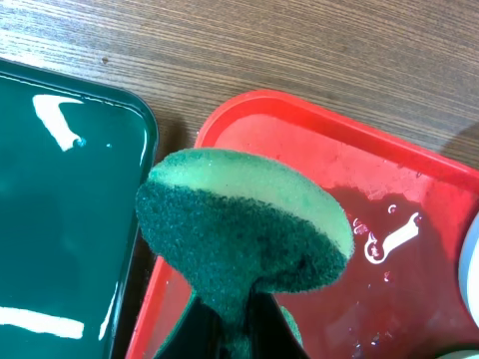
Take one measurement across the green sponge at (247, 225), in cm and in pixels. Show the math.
Actual span ≈ 3.9 cm
Edges: (182, 276), (308, 179)
Span in pixels = √((308 - 182)² + (276 - 179)²) = 159 px
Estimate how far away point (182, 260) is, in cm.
7.9
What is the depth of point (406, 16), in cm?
23.5
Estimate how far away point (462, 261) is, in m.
0.26
